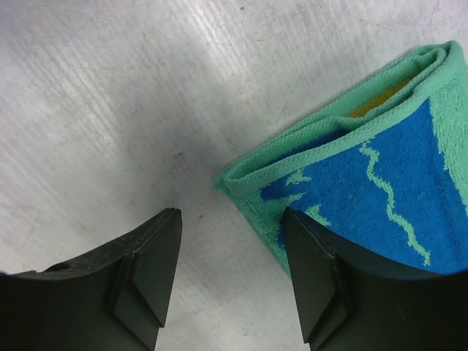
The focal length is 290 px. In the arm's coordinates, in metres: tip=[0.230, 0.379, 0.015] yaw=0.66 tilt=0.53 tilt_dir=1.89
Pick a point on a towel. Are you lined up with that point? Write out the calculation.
Towel: at (374, 166)
Where the gripper would land: (223, 202)
Offset right in the image ≈ 0.079 m
Offset up in the image ≈ 0.021 m
Image right, in the arm's axes = (cos(yaw), sin(yaw)) = (cos(0.66), sin(0.66)) = (0.790, 0.613)
Image up, in the arm's axes = (-sin(yaw), cos(yaw)) = (-0.613, 0.790)
Move = offset right × image right + offset up × image up = 0.079 × (0.790, 0.613) + 0.021 × (-0.613, 0.790) = (0.050, 0.065) m
New position = tip + move = (0.230, 0.379) + (0.050, 0.065) = (0.280, 0.444) m
Length of the move = √(0.050² + 0.065²) = 0.082 m
Lined up (within 0.02 m)? 0.082 ≥ 0.02, so no
